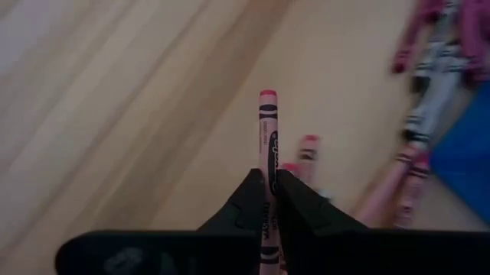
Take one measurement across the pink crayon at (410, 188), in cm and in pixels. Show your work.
Real size ≈ 1.1 cm
Endpoints: (403, 186), (421, 193)
Apparent size = sqrt((421 - 403)^2 + (193 - 186)^2) = 19 px
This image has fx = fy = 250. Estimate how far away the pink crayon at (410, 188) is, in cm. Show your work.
Distance = focal length * real size / apparent size = 250 * 1.1 / 19 = 14.5 cm
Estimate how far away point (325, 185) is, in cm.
14.8
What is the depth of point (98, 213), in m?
0.131
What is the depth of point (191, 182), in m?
0.140
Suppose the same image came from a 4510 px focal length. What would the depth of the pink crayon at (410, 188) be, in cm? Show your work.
Distance = focal length * real size / apparent size = 4510 * 1.1 / 19 = 261.1 cm
